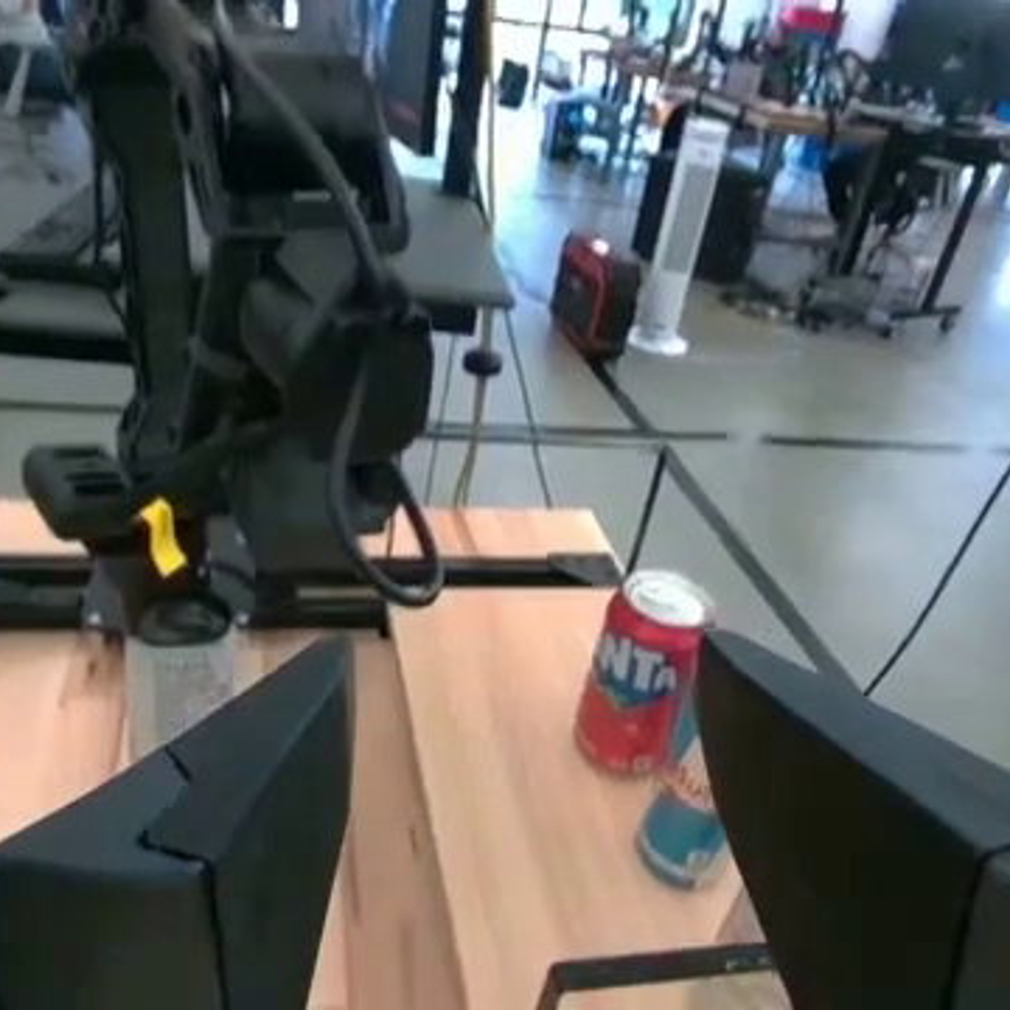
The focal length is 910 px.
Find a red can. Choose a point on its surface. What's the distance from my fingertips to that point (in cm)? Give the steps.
Where the fingertips would meet: pixel (538, 664), depth ≈ 10.9 cm
Red can: pixel (660, 613), depth ≈ 52.2 cm
Ahead = object depth − fingertip depth = 52.2 − 10.9 = 41.3 cm
Right of the fingertips ≈ 11.0 cm
Down from the fingertips ≈ 4.1 cm
Straight-line distance = √(ahead² + right² + down²) = √(41.3² + 11.0² + 4.1²) = 42.9 cm
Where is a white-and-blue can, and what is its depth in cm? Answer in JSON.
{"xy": [677, 831], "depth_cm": 48.8}
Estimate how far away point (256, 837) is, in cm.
6.9
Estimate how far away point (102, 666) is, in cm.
66.0
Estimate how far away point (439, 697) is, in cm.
61.5
